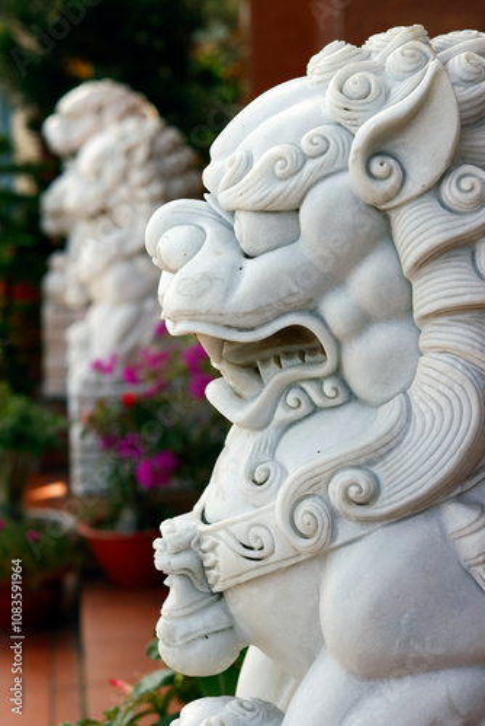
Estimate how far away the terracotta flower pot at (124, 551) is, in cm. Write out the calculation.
Endpoints: (78, 533), (157, 533)
Real size ~ 31.7 cm
Size in pixels = 157 - 78 = 79 px
Focal length ~ 1000 px
Distance from the camera = focal length * real size / size in pixels = 1000 * 31.7 / 79 = 401.3 cm
